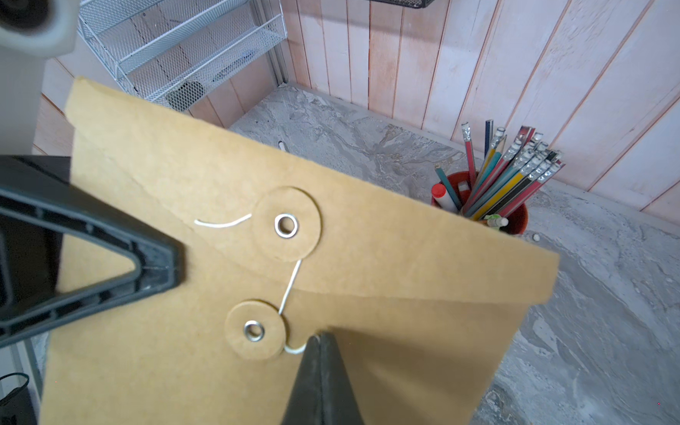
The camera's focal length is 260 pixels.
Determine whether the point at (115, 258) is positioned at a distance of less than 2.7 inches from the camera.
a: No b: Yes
a
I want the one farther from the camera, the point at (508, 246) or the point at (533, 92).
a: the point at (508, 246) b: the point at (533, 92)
b
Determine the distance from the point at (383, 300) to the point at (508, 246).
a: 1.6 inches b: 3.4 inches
a
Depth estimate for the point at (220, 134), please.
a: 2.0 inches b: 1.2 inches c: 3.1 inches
c
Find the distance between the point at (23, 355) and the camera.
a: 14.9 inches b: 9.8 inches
a
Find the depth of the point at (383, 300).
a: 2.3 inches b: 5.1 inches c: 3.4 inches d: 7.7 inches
c
